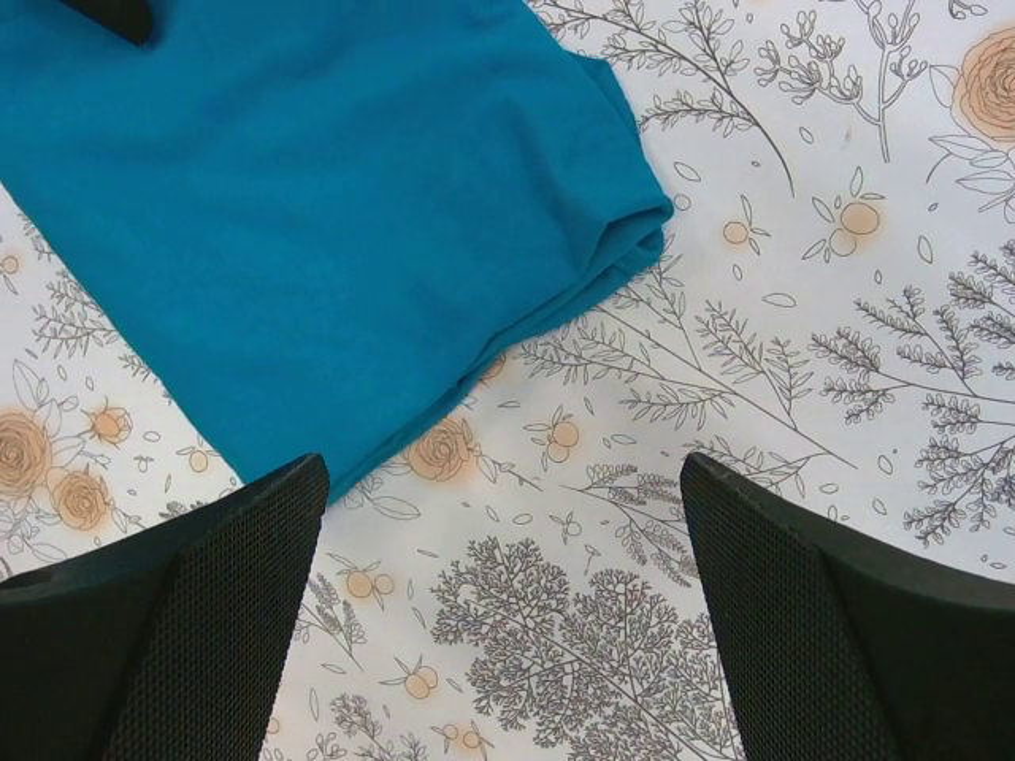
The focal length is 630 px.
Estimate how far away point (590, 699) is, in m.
0.24
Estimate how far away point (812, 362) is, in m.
0.22
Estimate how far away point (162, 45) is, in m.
0.25
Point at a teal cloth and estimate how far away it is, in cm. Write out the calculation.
Location: (319, 202)
Edges: (54, 248), (662, 248)
Size in the image = 662 − 54 = 608 px
Real size ≈ 25.2 cm
Distance from the camera = focal length × real size / size in the image = 630 × 25.2 / 608 = 26.1 cm
